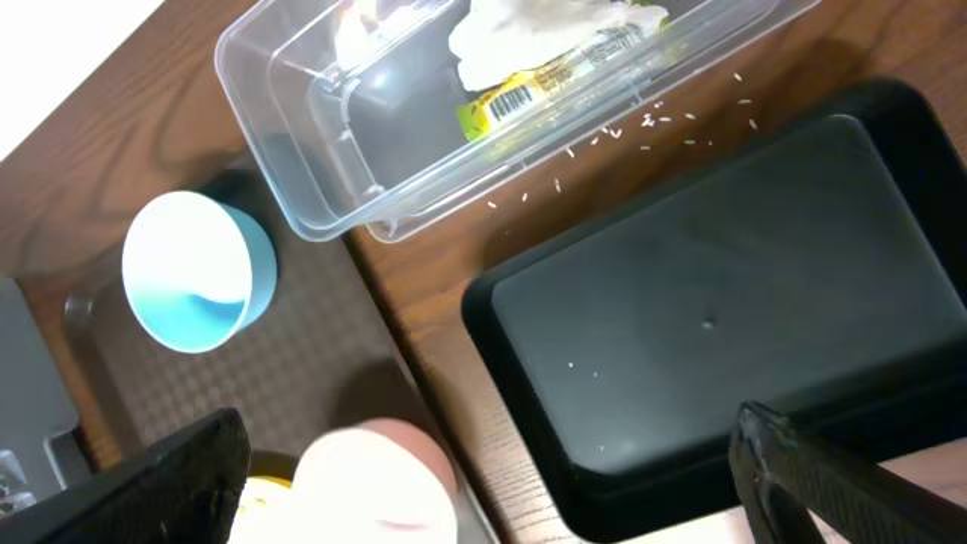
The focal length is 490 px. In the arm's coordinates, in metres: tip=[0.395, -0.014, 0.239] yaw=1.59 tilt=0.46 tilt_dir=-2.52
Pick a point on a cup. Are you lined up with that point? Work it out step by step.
Cup: at (200, 266)
Spot straight below the gripper: (579, 303)
Gap right in the picture ≈ -0.308 m
Gap up in the picture ≈ 0.019 m
Picture right, in the arm's axes = (cos(yaw), sin(yaw)) = (cos(1.59), sin(1.59)) = (-0.019, 1.000)
Picture up, in the arm's axes = (-sin(yaw), cos(yaw)) = (-1.000, -0.019)
Move = gap right × picture right + gap up × picture up = -0.308 × (-0.019, 1.000) + 0.019 × (-1.000, -0.019) = (-0.013, -0.308) m
Target = tip + move = (0.395, -0.014) + (-0.013, -0.308) = (0.382, -0.322) m
Distance to move = √((-0.013)² + (-0.308)²) = 0.308 m
Lined up (within 0.02 m)? 0.308 ≥ 0.02, so no
